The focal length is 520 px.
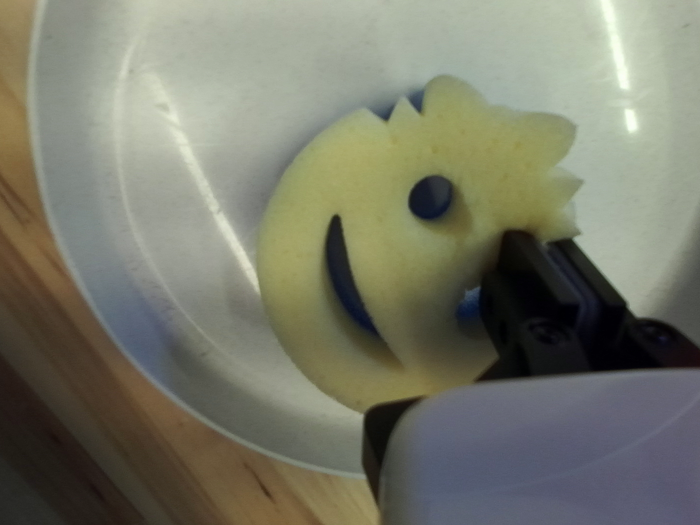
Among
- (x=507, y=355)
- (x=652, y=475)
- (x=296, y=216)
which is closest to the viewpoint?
(x=652, y=475)

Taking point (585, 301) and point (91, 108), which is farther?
point (91, 108)

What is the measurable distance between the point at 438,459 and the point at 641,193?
17.3cm

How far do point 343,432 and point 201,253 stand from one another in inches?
3.89

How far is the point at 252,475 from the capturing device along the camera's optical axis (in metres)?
0.24

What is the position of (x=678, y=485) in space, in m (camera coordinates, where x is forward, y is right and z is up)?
(0.065, 0.040, -0.028)

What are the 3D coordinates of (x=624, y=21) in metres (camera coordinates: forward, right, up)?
(0.178, 0.091, 0.080)

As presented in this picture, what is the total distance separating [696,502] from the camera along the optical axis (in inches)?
2.47

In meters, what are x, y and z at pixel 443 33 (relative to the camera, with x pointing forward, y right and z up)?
(0.174, 0.030, 0.075)

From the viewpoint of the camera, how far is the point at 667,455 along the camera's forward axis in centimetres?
6.9

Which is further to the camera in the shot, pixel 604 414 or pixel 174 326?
pixel 174 326

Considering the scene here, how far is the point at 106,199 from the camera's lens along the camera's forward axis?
0.18 metres

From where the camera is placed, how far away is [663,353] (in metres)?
0.11

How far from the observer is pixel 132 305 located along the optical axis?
0.19m

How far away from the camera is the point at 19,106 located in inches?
6.77

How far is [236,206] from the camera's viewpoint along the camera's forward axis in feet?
0.62

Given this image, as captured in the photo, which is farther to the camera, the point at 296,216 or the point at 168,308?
the point at 168,308

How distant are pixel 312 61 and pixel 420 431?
0.14m

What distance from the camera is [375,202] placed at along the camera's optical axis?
0.506ft

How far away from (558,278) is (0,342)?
0.21 m

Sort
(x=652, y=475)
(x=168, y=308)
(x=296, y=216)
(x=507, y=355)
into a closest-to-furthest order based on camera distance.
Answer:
(x=652, y=475)
(x=507, y=355)
(x=296, y=216)
(x=168, y=308)

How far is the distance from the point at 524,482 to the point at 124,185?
162mm

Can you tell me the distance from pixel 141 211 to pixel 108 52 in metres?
0.05
